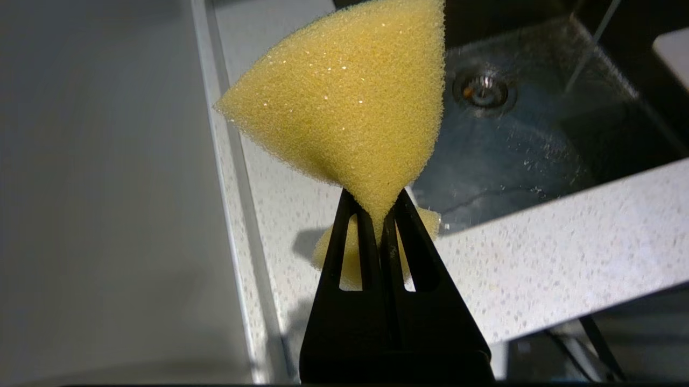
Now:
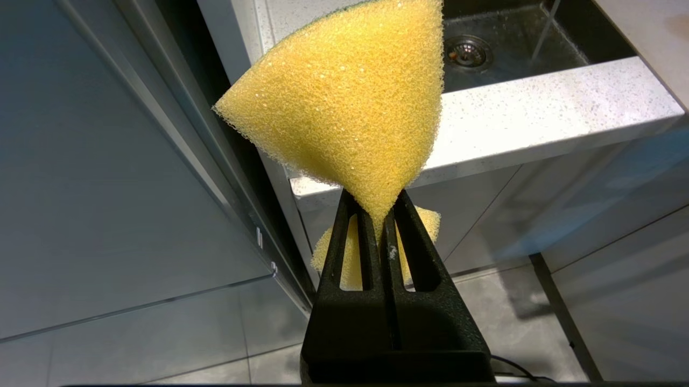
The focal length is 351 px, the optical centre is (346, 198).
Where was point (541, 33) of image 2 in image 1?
[574, 55]
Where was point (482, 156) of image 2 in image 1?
[525, 331]
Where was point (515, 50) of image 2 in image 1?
[544, 81]
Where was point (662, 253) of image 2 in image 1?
out of view
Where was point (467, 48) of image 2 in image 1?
[484, 82]
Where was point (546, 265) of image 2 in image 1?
hidden
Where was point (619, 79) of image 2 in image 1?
out of view
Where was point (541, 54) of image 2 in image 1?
[576, 85]
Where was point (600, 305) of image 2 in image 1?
[649, 358]
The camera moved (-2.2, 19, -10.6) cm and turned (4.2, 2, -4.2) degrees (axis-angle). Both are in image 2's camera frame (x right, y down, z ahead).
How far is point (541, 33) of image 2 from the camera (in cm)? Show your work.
Same point in image 1: (574, 55)
Lens distortion: small
With the camera's turn undone = (574, 55) rotated by (-4.2, -2, 4.2) degrees = (560, 103)
Shift in y = 103 - 33 = 70 px
Pixels from centre = 103 - 198 = -95 px
Depth = (focal length * move down - pixels from centre * move ahead) / shift = (351 * 19 - (-95) * (-10.6)) / 70 = (6669 - 1007) / 70 = 5662 / 70 = 80.9 cm
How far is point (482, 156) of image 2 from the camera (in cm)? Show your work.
Same point in image 1: (525, 331)
Lens distortion: small
With the camera's turn undone = (525, 331) rotated by (-4.2, -2, 4.2) degrees = (504, 371)
Shift in y = 371 - 156 = 215 px
Pixels from centre = 371 - 198 = 173 px
Depth = (focal length * move down - pixels from centre * move ahead) / shift = (351 * 19 - 173 * (-10.6)) / 215 = (6669 - (-1833.8)) / 215 = 8502.8 / 215 = 39.5 cm
